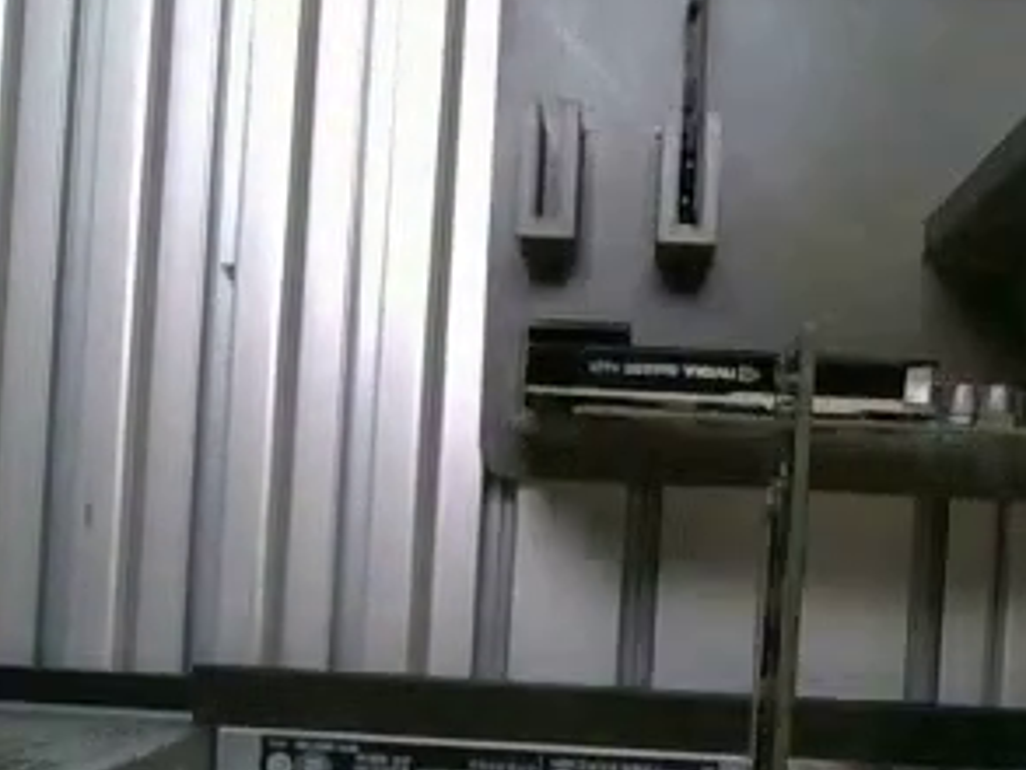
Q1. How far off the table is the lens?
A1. The camera is at 38 centimetres.

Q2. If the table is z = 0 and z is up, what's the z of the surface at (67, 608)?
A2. It's 0 centimetres up.

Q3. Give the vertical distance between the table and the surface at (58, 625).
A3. Its height is 0 centimetres.

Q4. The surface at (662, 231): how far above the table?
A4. Its height is 3 centimetres.

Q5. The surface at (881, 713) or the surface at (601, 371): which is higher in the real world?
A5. It's the surface at (601, 371).

